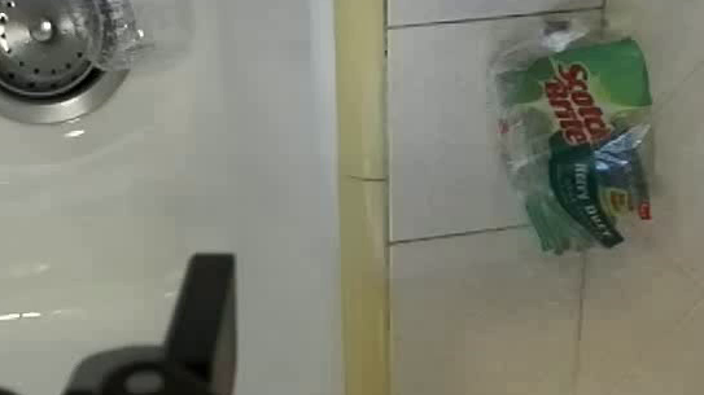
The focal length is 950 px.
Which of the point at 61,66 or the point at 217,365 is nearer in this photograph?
the point at 217,365

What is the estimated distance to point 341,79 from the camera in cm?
44.1

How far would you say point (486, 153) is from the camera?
0.476m

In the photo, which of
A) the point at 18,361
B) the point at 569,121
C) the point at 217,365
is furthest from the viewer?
the point at 18,361

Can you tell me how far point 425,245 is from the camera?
0.488 meters

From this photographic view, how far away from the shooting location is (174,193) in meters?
0.582

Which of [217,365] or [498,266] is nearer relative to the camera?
[217,365]

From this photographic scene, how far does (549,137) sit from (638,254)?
0.111 m

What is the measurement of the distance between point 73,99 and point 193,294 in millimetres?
431

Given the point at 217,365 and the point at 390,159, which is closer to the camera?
the point at 217,365

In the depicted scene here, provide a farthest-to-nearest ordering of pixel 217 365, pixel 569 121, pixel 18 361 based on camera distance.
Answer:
pixel 18 361 > pixel 569 121 > pixel 217 365

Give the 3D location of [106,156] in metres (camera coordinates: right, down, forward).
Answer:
(-0.147, -0.025, 0.563)

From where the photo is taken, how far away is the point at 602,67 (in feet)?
1.487

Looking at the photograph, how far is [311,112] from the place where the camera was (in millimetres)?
474

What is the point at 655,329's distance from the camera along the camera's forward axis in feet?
1.811

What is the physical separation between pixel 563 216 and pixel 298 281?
0.499ft

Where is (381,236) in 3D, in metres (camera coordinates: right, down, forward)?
(0.015, 0.019, 0.479)

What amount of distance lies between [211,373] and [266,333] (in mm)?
462

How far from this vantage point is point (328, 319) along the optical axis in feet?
1.672

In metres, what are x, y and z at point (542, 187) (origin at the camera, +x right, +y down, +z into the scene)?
(0.093, -0.005, 0.474)

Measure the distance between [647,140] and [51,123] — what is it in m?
0.330

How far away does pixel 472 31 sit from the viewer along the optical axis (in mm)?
448

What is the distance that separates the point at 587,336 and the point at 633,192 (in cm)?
10.5
